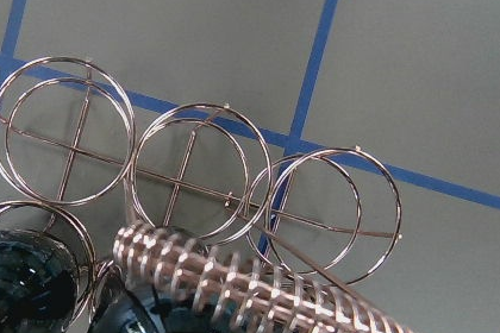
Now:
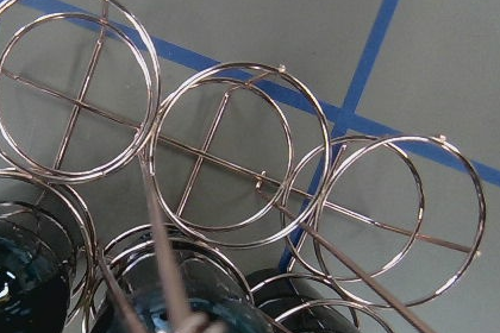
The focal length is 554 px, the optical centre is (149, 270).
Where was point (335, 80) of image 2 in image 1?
[280, 113]
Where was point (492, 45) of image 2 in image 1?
[406, 76]
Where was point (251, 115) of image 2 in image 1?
[215, 148]
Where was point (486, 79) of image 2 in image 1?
[405, 103]
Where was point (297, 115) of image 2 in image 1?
[249, 144]
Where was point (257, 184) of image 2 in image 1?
[226, 203]
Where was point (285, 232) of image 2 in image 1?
[243, 231]
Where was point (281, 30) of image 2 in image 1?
[232, 78]
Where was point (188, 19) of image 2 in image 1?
[157, 76]
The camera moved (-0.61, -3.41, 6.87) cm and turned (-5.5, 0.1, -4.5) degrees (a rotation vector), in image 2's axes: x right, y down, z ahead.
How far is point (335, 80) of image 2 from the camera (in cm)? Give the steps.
Same point in image 1: (280, 113)
Lens distortion: small
Corrected for the turn = (280, 113) rotated by (5.5, -0.1, 4.5) degrees = (298, 65)
Shift in x = 298 - 335 = -37 px
Pixels from centre = 298 - 149 = 149 px
Depth = (focal length × move right - pixels from centre × move ahead) / shift = (554 × (-0.61) - 149 × 6.87) / (-37) = (-337.94 - 1023.63) / (-37) = -1361.57 / (-37) = 36.8 cm
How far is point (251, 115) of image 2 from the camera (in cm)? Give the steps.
Same point in image 1: (215, 148)
Lens distortion: small
Corrected for the turn = (215, 148) rotated by (5.5, -0.1, 4.5) degrees = (227, 97)
Shift in x = 227 - 251 = -24 px
Pixels from centre = 227 - 149 = 78 px
Depth = (focal length × move right - pixels from centre × move ahead) / shift = (554 × (-0.61) - 78 × 6.87) / (-24) = (-337.94 - 535.86) / (-24) = -873.8 / (-24) = 36.4 cm
